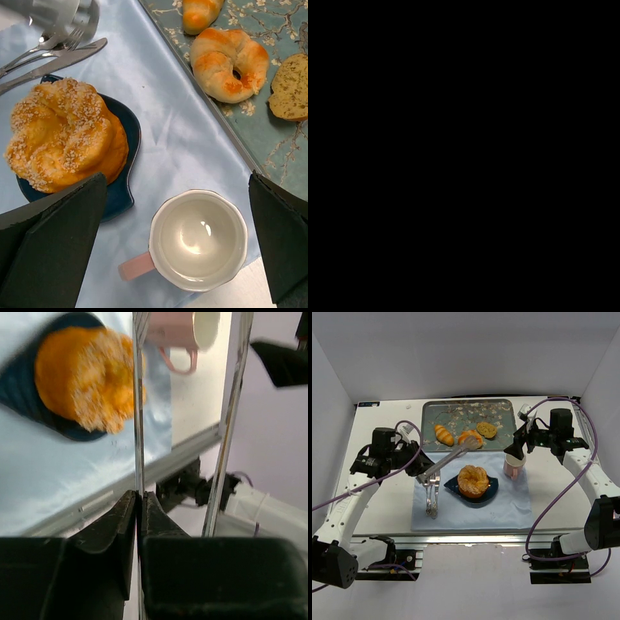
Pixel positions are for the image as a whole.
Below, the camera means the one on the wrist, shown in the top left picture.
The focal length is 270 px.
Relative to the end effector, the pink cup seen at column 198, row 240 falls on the right.
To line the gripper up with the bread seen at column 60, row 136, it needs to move 13.4 cm to the left.
